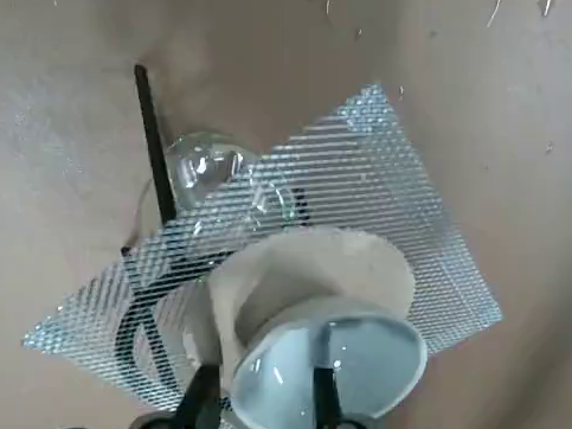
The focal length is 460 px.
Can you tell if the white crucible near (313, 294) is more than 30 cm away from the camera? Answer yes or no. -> no
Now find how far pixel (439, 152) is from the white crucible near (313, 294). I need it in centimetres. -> ~18.8 cm
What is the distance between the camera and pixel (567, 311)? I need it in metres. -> Its depth is about 0.458 m.
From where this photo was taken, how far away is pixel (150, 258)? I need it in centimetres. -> 13.6 cm from the camera.
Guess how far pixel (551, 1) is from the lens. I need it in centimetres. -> The camera is 26.2 cm from pixel (551, 1).
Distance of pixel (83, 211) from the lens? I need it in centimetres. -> Somewhere near 25.9 cm.
